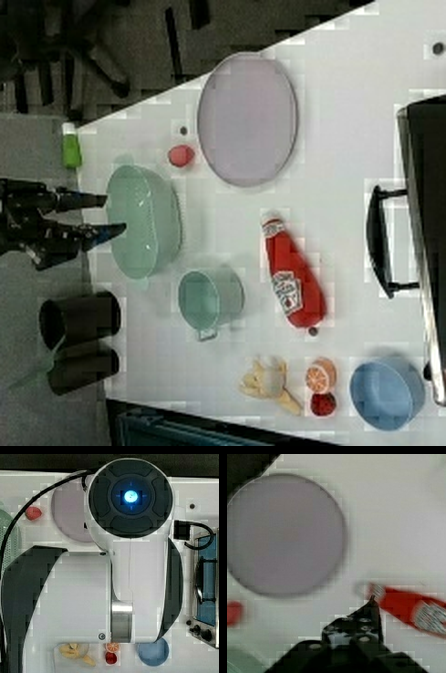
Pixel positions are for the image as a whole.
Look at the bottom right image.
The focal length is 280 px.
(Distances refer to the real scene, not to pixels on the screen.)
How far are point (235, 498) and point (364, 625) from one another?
490mm

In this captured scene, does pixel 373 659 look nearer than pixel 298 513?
Yes

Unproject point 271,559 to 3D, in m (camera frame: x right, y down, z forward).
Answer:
(-0.124, -0.008, 0.554)

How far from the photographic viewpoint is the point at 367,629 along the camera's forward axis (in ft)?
0.387

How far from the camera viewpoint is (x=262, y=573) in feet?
1.833

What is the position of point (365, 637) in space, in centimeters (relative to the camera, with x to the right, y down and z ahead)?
(1.1, 2.9, 10.9)

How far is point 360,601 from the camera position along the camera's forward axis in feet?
1.898

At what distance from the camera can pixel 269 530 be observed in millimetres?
545

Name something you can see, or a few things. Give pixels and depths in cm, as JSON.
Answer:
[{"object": "red ketchup bottle", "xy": [415, 612], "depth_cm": 53.4}]

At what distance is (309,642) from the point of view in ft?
0.342

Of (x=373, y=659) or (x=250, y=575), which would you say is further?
(x=250, y=575)

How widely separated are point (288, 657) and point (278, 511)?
1.545 feet

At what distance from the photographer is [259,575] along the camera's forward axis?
0.559 metres

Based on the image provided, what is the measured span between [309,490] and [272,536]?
0.372 ft

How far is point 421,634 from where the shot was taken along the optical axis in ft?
1.872

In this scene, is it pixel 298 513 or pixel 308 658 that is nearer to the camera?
pixel 308 658

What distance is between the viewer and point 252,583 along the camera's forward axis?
1.848 feet

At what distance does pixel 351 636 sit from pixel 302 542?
45.1 cm
